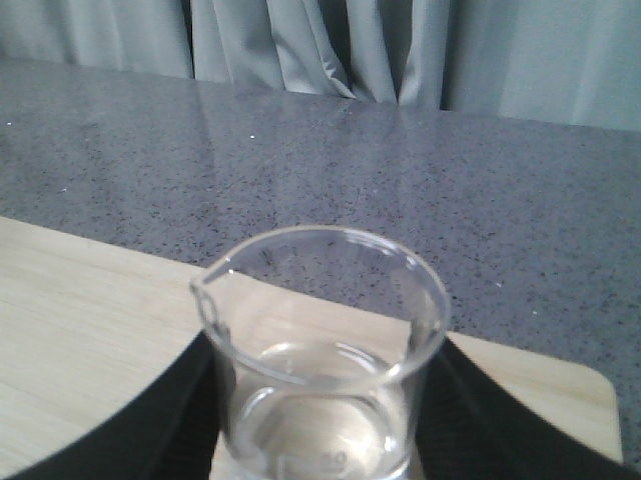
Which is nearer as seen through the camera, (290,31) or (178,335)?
(178,335)

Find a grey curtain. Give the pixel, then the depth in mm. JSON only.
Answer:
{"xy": [401, 51], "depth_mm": 466}

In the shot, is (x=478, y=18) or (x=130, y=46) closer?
(x=478, y=18)

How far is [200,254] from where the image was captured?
254 mm

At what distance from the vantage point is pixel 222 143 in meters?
0.392

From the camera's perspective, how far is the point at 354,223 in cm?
28.1

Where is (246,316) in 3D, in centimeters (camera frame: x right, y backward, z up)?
(-2.5, -15.9, -2.8)

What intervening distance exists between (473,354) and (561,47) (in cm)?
35.1

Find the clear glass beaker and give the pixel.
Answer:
[321,346]

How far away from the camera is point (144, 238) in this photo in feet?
0.880

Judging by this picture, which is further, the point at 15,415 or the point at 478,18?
the point at 478,18

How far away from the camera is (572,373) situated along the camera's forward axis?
0.156m

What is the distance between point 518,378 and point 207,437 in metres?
0.103

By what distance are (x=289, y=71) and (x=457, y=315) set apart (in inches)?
15.27

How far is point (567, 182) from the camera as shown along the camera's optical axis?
324 millimetres

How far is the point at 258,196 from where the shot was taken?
0.311 meters

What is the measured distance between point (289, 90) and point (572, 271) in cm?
37.2

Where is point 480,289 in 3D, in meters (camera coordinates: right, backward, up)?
(0.072, -0.225, -0.028)

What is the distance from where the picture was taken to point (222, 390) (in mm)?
103
